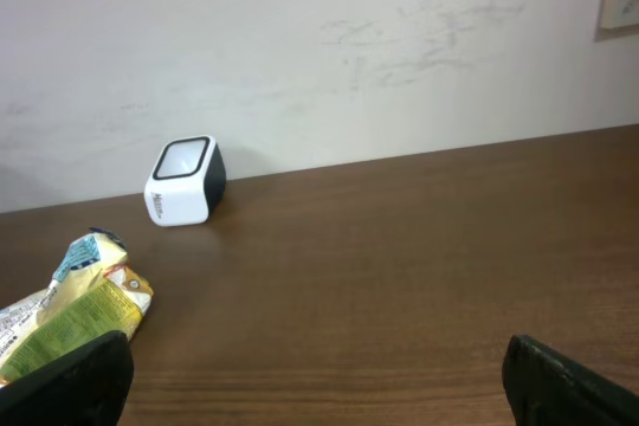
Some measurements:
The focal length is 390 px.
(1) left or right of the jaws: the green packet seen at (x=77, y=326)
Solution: Pretty sure it's left.
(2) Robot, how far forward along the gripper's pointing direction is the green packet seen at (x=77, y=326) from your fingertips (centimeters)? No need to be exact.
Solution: Estimated 17 cm.
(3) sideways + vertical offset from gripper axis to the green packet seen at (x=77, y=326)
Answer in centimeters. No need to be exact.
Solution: It's 19 cm to the left and 14 cm down.
